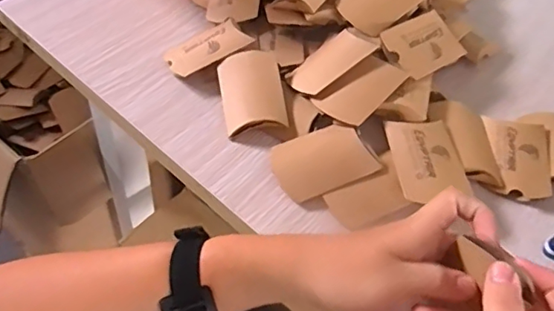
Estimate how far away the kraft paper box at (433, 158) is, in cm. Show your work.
Edges: (395, 121), (423, 204)
Physical span: about 7.4 cm
Span in pixels = sqrt((423 - 395)^2 + (204 - 121)^2) = 88 px
Focal length: about 520 px
Distance = focal length * physical span / span in pixels = 520 * 7.4 / 88 = 43.7 cm
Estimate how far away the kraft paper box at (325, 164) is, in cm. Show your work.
Edges: (278, 183), (368, 145)
Physical span: about 8.4 cm
Span in pixels = sqrt((368 - 278)^2 + (183 - 145)^2) = 98 px
Distance = focal length * physical span / span in pixels = 520 * 8.4 / 98 = 44.6 cm
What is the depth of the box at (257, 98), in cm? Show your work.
Edges: (244, 50), (258, 126)
Physical span: about 7.2 cm
Span in pixels = sqrt((258 - 244)^2 + (126 - 50)^2) = 77 px
Distance = focal length * physical span / span in pixels = 520 * 7.2 / 77 = 48.6 cm
